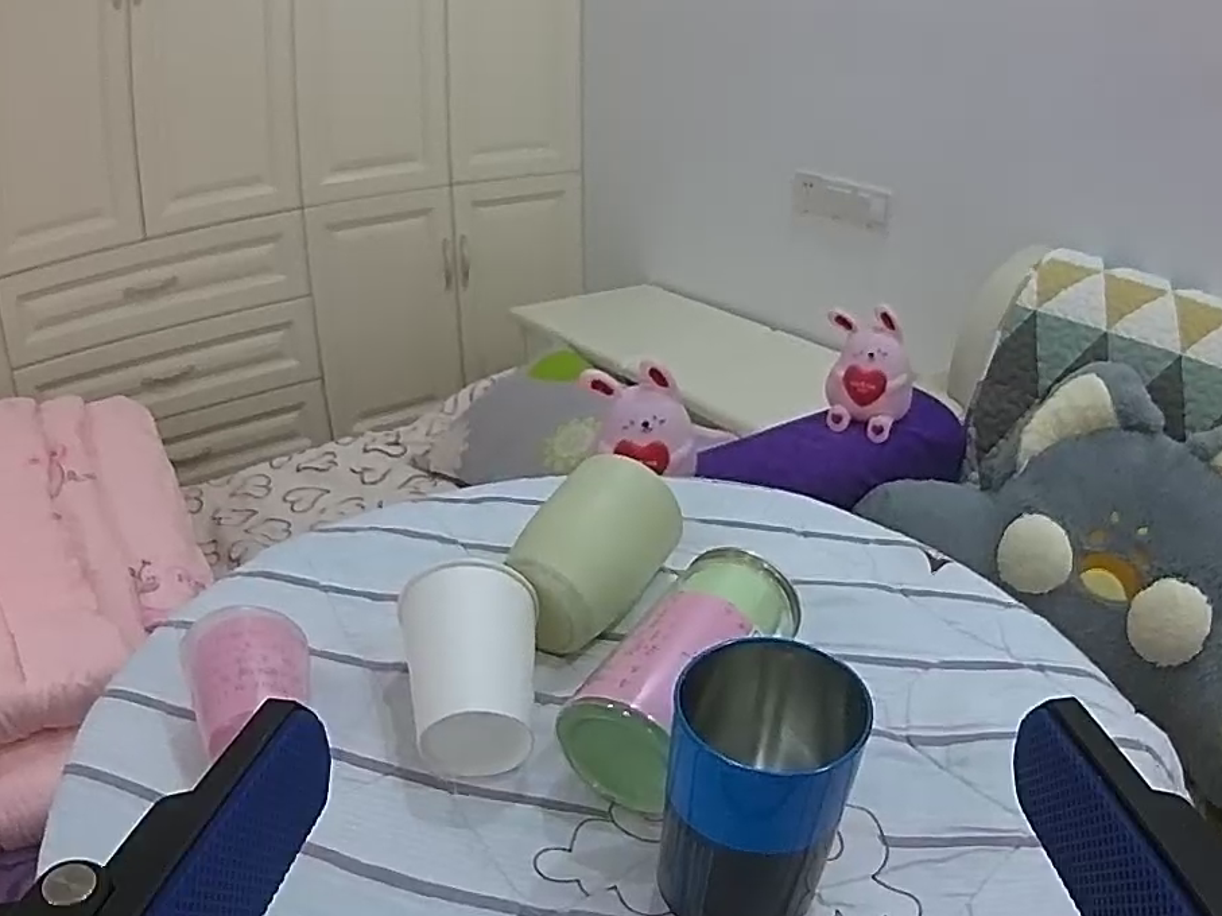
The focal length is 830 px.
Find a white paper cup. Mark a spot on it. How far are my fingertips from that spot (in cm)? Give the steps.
Where the fingertips would meet: at (665, 684), depth ≈ 13.1 cm
White paper cup: at (470, 668), depth ≈ 35.6 cm
Ahead = object depth - fingertip depth = 35.6 - 13.1 = 22.5 cm
Right of the fingertips ≈ -8.7 cm
Down from the fingertips ≈ 5.5 cm
Total distance = √(ahead² + right² + down²) = √(22.5² + (-8.7)² + 5.5²) = 24.7 cm
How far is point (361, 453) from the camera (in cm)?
159.3
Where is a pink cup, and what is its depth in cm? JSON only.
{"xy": [244, 675], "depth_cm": 33.8}
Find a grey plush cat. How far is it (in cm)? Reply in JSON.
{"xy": [1171, 565], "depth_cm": 76.0}
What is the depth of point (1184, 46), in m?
0.900
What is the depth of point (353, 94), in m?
1.765
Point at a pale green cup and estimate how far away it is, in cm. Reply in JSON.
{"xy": [598, 554], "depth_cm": 43.9}
